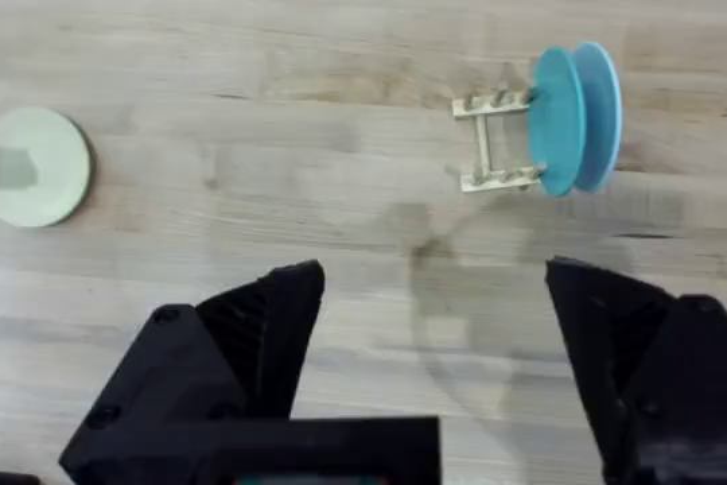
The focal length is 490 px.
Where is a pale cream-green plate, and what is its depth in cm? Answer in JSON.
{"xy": [38, 165], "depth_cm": 47.4}
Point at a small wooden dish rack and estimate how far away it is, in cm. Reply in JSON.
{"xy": [496, 142], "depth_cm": 45.4}
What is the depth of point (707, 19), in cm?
44.6
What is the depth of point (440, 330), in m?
0.457
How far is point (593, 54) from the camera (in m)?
0.353
